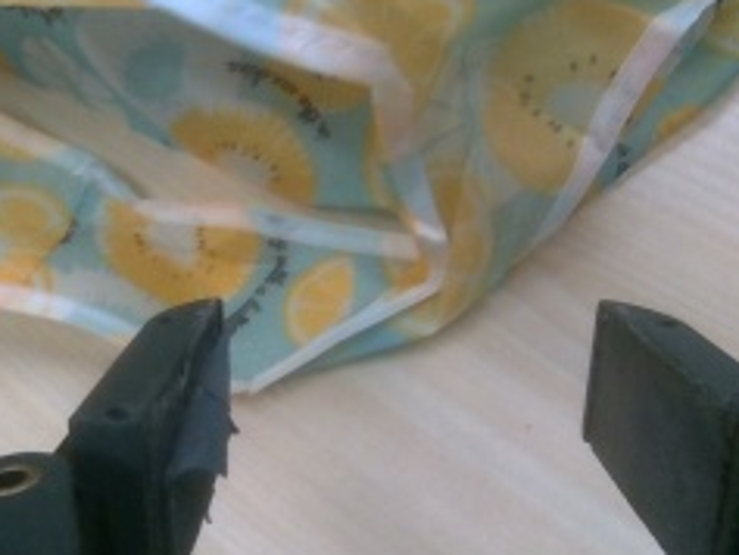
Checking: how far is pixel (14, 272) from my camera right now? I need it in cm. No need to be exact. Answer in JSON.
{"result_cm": 18}
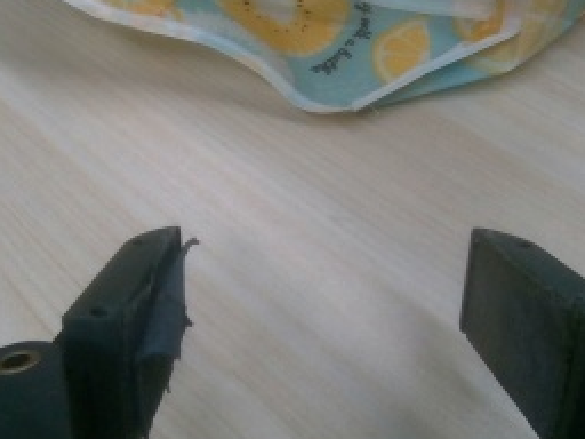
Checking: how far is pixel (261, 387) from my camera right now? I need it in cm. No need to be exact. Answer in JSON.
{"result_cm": 12}
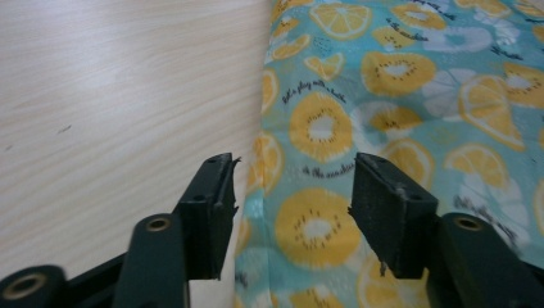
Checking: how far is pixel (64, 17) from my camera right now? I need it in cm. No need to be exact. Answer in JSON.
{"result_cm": 27}
